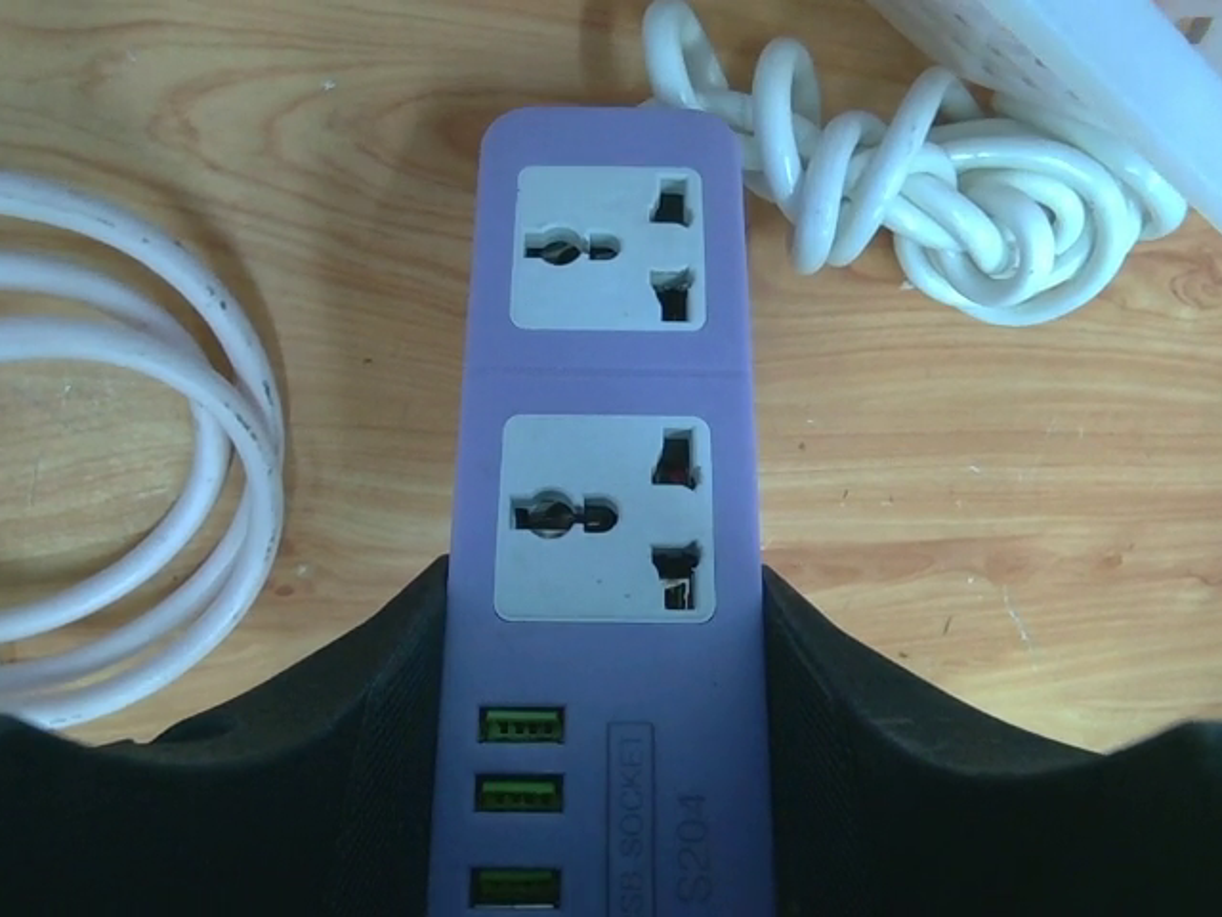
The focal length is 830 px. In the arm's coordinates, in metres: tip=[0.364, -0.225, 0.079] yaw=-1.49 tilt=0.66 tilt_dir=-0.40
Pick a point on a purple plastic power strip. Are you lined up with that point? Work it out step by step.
Purple plastic power strip: pixel (657, 831)
Going straight down, the gripper lands at: (610, 569)
Gap right in the image ≈ -0.009 m (as if seen from straight overhead; perspective puts the point's pixel right of the landing spot)
Gap up in the image ≈ -0.015 m
Image right, in the arm's axes = (cos(yaw), sin(yaw)) = (cos(-1.49), sin(-1.49)) = (0.081, -0.997)
Image up, in the arm's axes = (-sin(yaw), cos(yaw)) = (0.997, 0.081)
Move = gap right × image right + gap up × image up = -0.009 × (0.081, -0.997) + (-0.015) × (0.997, 0.081) = (-0.016, 0.008) m
Goal = tip + move = (0.364, -0.225) + (-0.016, 0.008) = (0.348, -0.217) m
Length of the move = √((-0.016)² + 0.008²) = 0.018 m
Lined up (within 0.02 m)? 0.018 < 0.02, so yes
